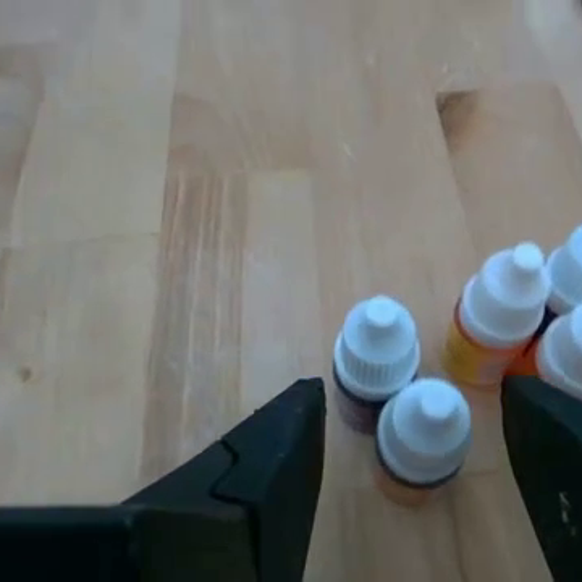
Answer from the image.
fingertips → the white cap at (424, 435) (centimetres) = 2
